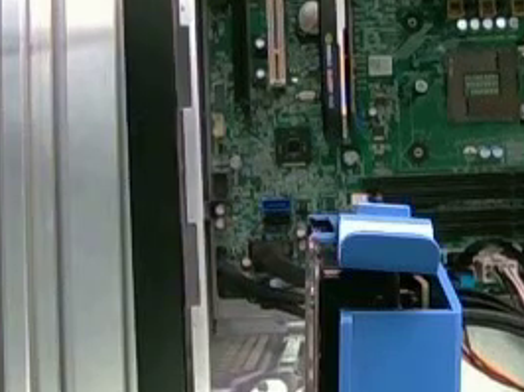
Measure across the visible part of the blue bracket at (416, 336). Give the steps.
Real size ≈ 1.9 cm
Edge pixels: (340, 337), (460, 336)
Size in the image = √((460 − 340)² + (337 − 336)²) = 120 px
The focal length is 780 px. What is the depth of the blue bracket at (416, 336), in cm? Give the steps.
Depth = focal length × real size / size in the image = 780 × 1.9 / 120 = 12.3 cm
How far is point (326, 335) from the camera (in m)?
0.128
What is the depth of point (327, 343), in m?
0.128
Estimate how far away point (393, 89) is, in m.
0.447
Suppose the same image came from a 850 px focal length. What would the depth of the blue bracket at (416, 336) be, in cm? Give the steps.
Depth = focal length × real size / size in the image = 850 × 1.9 / 120 = 13.5 cm
